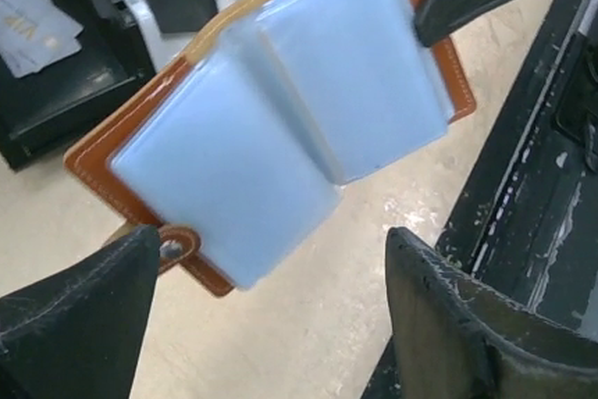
| left or right the brown card holder at (91, 153) | left |
| the brown card holder at (91, 153) distance along gripper axis | 0.040 m |
